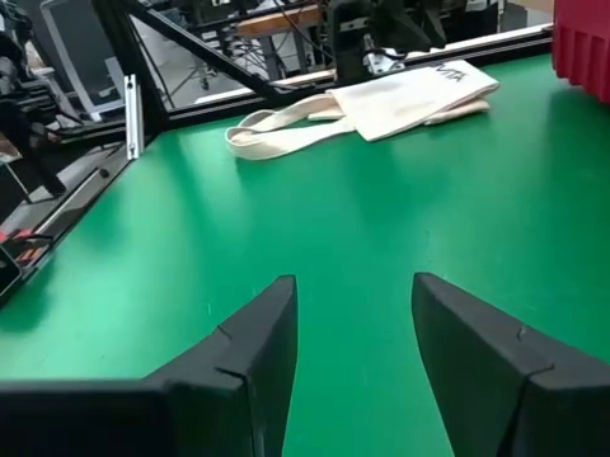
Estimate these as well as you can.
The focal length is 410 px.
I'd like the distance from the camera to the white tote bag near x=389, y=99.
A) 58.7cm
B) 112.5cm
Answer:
A
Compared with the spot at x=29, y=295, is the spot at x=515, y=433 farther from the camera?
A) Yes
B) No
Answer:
B
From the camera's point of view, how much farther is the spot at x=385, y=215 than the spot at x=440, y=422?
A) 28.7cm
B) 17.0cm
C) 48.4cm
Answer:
B
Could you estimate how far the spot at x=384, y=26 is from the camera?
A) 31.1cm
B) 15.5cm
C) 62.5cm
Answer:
C
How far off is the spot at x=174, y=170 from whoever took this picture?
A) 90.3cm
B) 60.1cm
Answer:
B
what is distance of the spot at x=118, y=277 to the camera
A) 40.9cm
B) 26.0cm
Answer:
A
